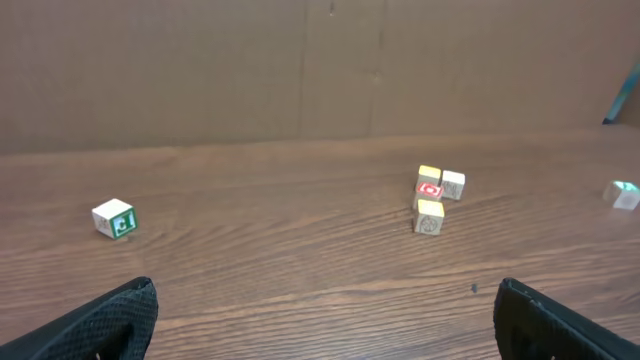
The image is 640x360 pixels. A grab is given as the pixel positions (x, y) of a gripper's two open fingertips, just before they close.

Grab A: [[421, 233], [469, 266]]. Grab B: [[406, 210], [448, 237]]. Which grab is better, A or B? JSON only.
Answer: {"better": "B", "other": "finger_hits_object"}

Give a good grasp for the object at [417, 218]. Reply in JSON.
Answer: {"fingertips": [[404, 219], [447, 226]]}

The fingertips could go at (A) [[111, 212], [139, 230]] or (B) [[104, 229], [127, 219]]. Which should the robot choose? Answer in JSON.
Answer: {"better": "A", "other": "too_narrow"}

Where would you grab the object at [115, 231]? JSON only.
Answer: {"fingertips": [[91, 235], [139, 214]]}

